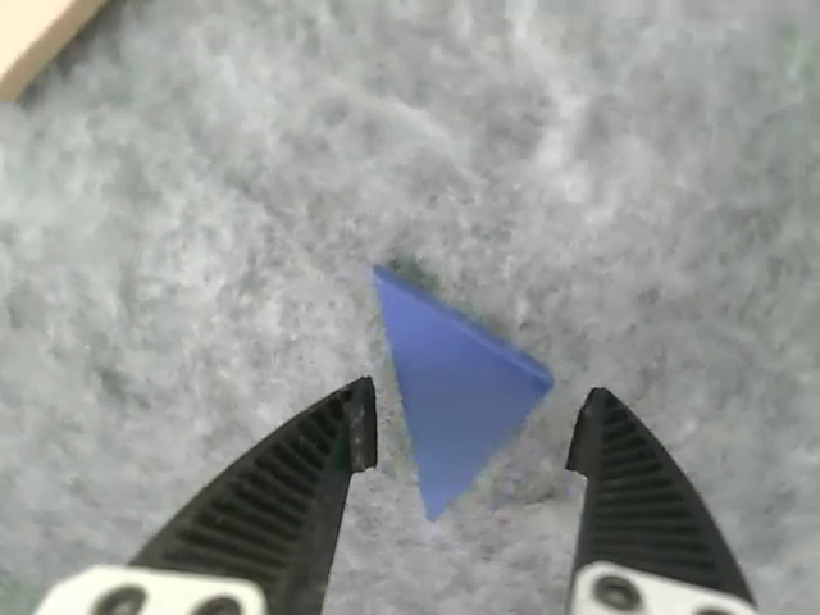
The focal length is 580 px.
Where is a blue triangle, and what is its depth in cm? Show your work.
Position in the image: (455, 386)
Edge pixels: (401, 394), (540, 363)
Apparent size = √((540 - 401)² + (394 - 363)²) = 142 px
Physical size ≈ 3.1 cm
Distance = focal length × physical size / apparent size = 580 × 3.1 / 142 = 12.7 cm
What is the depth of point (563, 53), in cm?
10.9
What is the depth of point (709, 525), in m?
0.087
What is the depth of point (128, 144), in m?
0.113
